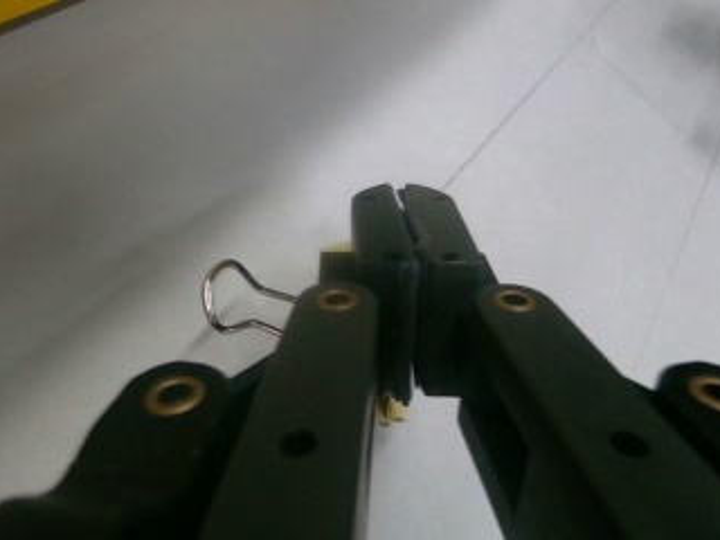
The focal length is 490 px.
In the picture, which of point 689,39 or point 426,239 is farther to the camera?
point 689,39

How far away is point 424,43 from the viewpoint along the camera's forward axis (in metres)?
0.196

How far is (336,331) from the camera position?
0.242 feet

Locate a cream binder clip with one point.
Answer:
(397, 408)

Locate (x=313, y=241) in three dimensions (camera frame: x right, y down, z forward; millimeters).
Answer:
(-13, -8, 142)

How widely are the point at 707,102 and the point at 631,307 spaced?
0.165m

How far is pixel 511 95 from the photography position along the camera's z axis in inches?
8.02

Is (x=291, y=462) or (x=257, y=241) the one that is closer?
(x=291, y=462)

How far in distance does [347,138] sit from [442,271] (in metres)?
0.088

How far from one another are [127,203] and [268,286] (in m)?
0.042

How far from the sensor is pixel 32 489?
0.098 m

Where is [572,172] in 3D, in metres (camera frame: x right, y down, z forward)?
(0.087, -0.040, 0.198)

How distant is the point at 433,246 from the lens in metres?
0.093

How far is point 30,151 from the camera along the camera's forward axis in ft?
0.405

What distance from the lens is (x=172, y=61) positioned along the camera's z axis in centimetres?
14.9

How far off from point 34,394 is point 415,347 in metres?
0.081

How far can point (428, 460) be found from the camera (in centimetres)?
12.9

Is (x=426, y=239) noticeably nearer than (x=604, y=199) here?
Yes
